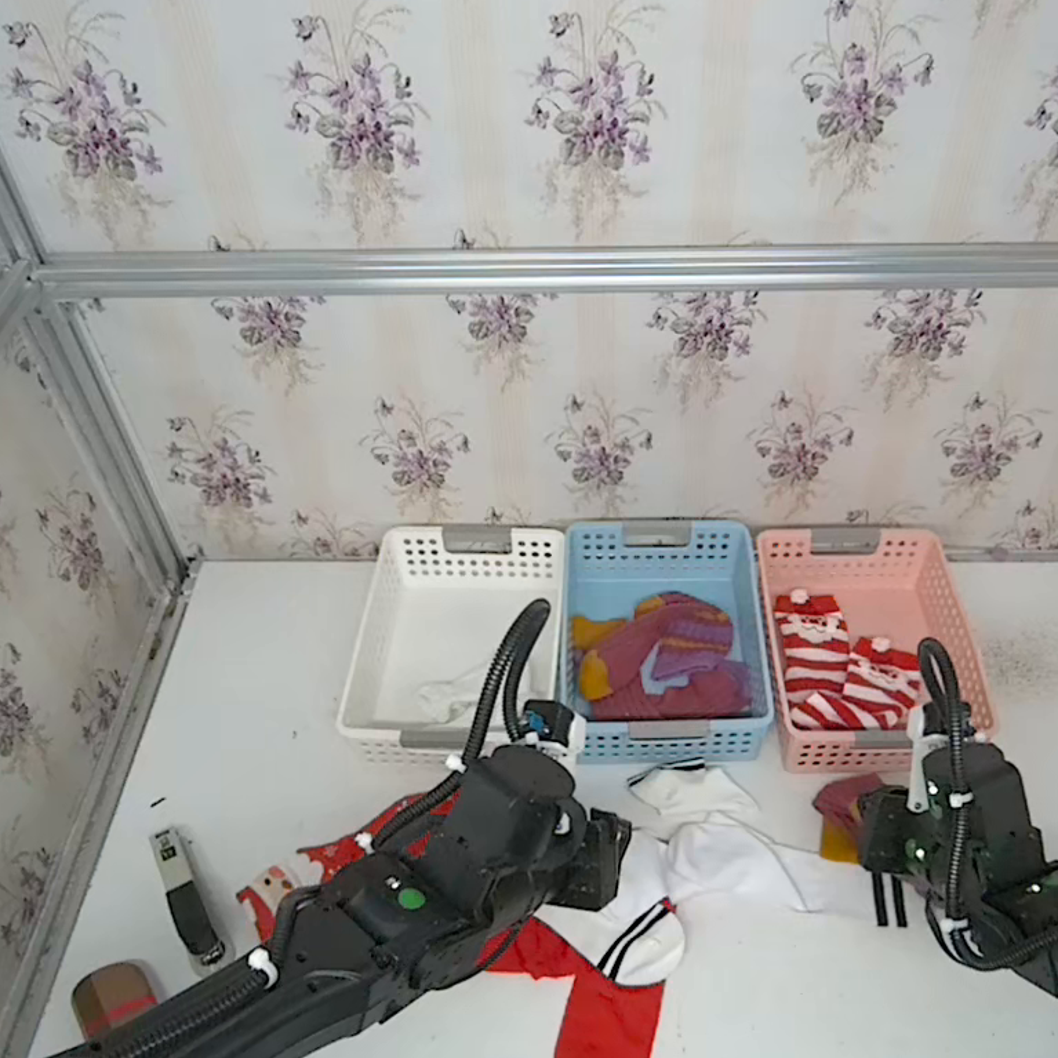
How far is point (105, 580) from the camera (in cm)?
112.6
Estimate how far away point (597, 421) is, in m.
1.129
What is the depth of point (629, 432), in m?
1.140
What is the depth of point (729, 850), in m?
0.953
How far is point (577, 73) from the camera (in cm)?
86.9
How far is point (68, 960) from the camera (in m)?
0.898
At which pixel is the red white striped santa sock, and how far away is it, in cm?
(815, 625), 113.0 cm
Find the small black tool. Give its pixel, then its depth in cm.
(171, 858), 92.1 cm
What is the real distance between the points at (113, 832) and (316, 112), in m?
0.690
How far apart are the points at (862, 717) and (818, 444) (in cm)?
33.5
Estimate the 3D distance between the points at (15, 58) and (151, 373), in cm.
30.3
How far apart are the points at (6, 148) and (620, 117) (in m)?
0.535
